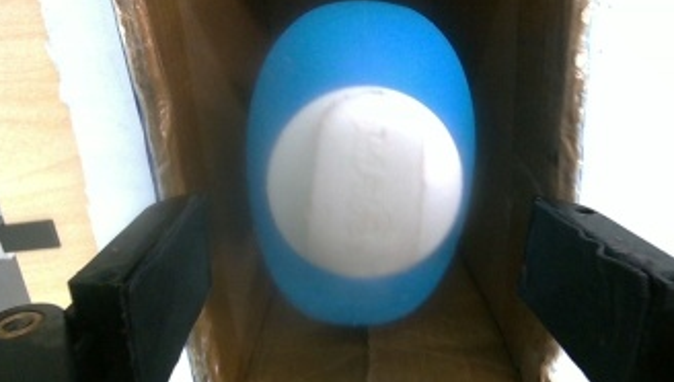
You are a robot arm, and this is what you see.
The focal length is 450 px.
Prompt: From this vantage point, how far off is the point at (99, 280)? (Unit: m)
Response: 0.06 m

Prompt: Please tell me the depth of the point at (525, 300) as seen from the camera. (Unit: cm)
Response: 9 cm

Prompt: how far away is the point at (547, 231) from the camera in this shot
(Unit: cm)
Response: 9 cm

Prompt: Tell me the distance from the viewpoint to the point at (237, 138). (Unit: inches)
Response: 6 in

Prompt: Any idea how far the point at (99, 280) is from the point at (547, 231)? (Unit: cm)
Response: 8 cm

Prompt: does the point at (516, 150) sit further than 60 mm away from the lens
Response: Yes

